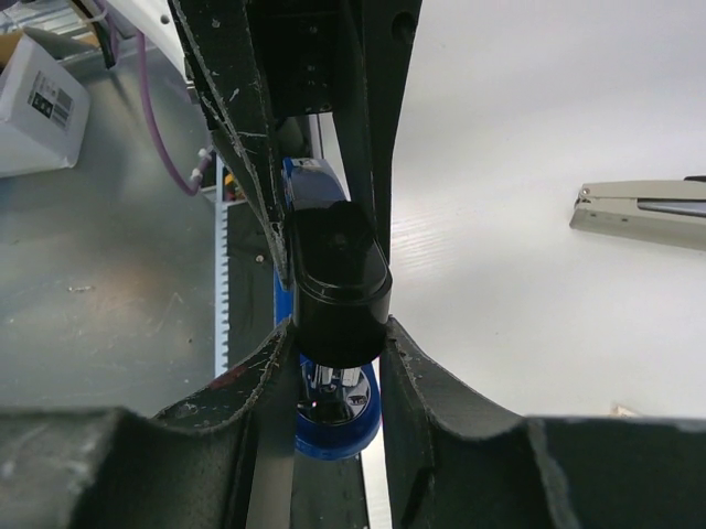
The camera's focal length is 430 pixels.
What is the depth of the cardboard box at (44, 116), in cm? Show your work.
Physical size ≈ 14.7 cm
Endpoints: (44, 50), (44, 170)
Size in the image = 170 - 50 = 120 px
Depth = focal length * physical size / size in the image = 430 * 14.7 / 120 = 52.7 cm
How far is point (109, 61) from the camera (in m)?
0.63
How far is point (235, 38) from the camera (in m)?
0.12
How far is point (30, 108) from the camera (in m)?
0.50
